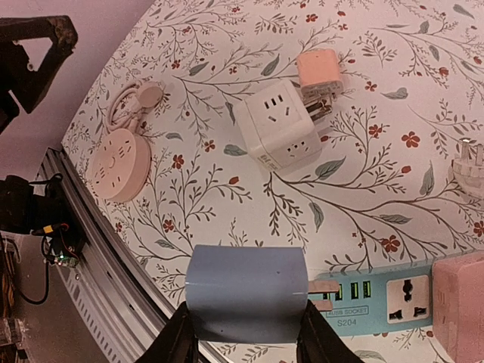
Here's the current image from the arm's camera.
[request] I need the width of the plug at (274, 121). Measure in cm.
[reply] Roughly 5 cm.
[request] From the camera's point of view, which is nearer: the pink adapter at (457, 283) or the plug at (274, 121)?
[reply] The pink adapter.
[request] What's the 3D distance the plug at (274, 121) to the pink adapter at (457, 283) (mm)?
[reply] Roughly 169 mm.
